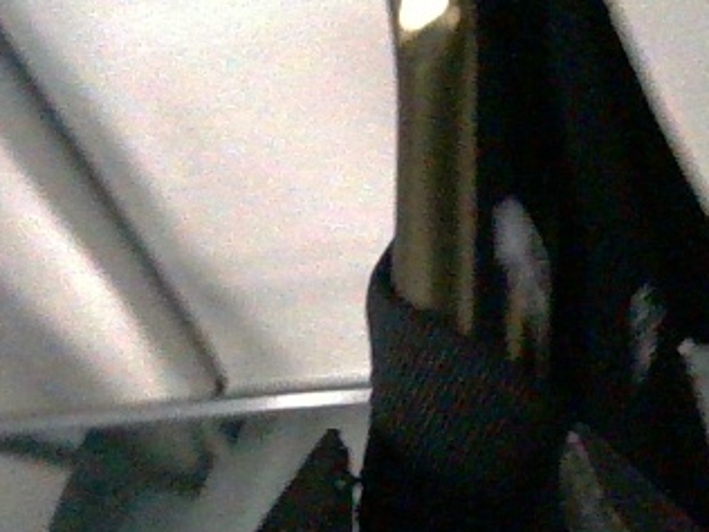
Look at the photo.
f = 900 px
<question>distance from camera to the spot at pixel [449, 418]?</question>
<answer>9.0 cm.</answer>
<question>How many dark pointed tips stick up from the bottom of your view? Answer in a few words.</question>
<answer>Two tips</answer>
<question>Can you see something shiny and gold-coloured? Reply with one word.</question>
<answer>Yes</answer>
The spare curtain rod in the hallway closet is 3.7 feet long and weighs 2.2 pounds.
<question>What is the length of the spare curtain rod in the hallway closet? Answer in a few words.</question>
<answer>3.7 feet</answer>
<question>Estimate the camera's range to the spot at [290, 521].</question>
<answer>8.0 cm.</answer>
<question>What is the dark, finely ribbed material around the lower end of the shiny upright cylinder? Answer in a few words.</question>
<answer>Black ribbed fabric</answer>
